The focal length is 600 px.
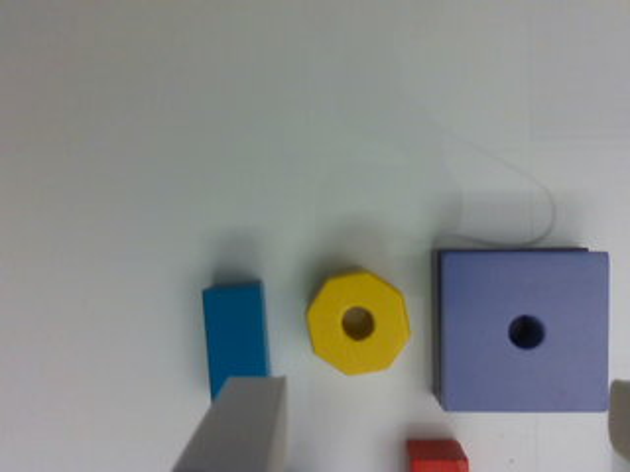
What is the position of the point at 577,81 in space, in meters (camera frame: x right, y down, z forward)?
(0.138, -0.081, 0.323)

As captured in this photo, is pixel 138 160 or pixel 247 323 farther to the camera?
pixel 138 160

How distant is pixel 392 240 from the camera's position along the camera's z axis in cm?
32.7

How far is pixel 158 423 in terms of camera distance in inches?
13.03

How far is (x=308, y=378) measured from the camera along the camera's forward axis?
32.9 centimetres

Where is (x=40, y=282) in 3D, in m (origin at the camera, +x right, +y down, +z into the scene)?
(-0.150, 0.026, 0.331)

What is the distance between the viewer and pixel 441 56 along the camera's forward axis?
1.062ft

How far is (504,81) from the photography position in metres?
0.32

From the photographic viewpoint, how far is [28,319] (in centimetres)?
33.1

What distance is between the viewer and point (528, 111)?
1.062 ft

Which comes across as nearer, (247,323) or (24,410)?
(247,323)

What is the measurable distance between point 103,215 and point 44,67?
8.5cm

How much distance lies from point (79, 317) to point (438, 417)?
0.20 m

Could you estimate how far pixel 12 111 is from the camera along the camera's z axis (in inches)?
12.94

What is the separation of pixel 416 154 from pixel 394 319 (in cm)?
9.1

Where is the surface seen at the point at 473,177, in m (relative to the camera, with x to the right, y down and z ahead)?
(0.084, -0.030, 0.325)

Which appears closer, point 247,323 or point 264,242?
point 247,323

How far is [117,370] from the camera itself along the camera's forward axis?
0.33 metres

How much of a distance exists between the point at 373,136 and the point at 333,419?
15.5 centimetres

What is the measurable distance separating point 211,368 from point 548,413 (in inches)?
7.13

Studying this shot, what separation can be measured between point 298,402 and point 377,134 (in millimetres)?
151
